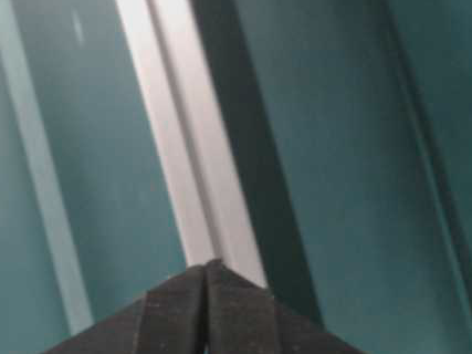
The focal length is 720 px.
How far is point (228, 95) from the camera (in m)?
0.357
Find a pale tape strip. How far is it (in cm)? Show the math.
Position in the image: (35, 162)
Endpoints: (28, 165), (53, 159)
Span in the image = √((53 − 28)² + (165 − 159)²) = 26 px
Physical span ≈ 1.4 cm
Distance from the camera = focal length × physical span ÷ span in the image = 720 × 1.4 ÷ 26 = 38.8 cm
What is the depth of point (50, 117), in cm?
36.4
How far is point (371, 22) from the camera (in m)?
0.351
